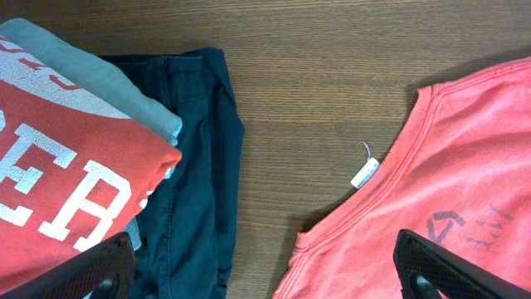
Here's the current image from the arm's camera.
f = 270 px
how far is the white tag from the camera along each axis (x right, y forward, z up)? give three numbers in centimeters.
(9.9, 26.2, -2.0)
